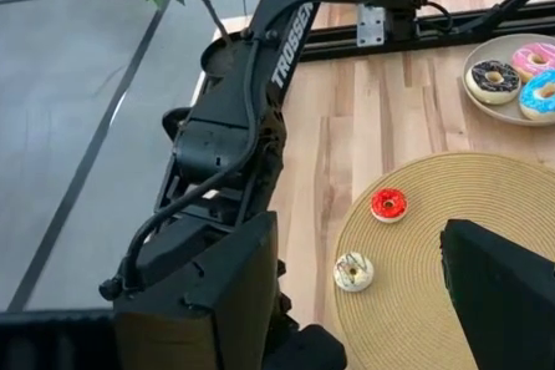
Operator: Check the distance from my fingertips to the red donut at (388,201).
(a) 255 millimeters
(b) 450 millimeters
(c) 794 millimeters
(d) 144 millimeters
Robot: (b)
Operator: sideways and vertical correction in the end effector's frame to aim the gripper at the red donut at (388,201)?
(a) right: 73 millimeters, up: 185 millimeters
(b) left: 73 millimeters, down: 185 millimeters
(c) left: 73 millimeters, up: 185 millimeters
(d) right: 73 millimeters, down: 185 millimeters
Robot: (d)
